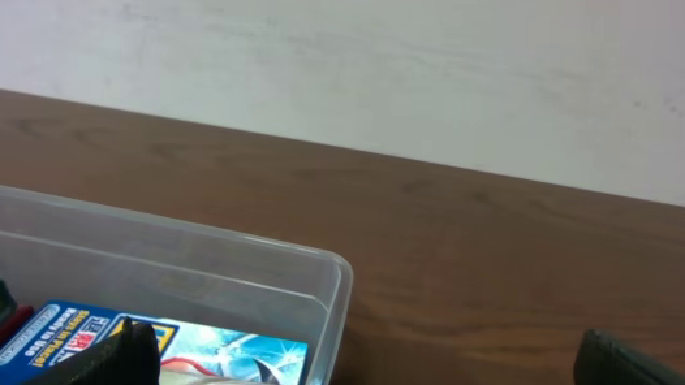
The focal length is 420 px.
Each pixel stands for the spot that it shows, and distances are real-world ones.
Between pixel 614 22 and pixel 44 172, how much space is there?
67.2 cm

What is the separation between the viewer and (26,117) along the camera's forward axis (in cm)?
61.3

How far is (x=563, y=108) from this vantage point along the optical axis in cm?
53.4

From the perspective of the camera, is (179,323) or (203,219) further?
(203,219)

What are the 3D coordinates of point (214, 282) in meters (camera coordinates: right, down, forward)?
(-0.079, 0.056, 0.265)

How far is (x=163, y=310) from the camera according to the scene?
0.28m

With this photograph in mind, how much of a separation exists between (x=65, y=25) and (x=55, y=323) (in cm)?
52.8

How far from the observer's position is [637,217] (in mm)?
530

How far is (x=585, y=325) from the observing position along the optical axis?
13.56 inches

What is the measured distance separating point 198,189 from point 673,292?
510 mm

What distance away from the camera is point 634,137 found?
20.98 inches

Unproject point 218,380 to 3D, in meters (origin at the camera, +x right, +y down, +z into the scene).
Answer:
(-0.065, 0.099, 0.222)

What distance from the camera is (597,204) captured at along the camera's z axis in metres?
0.55

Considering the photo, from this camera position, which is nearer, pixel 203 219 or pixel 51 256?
pixel 51 256

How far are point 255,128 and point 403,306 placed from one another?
1.268 ft

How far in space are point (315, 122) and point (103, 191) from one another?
0.921ft

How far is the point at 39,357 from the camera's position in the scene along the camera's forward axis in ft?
0.78

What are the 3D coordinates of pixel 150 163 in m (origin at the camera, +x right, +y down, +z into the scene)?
(-0.233, -0.035, 0.528)

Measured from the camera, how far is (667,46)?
480 mm

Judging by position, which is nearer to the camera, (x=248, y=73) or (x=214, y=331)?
(x=214, y=331)

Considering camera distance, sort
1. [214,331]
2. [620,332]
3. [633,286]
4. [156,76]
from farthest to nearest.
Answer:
[156,76] > [633,286] > [620,332] > [214,331]

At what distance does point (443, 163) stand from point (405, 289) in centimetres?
28.2

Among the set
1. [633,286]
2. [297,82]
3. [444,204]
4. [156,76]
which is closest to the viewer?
[633,286]
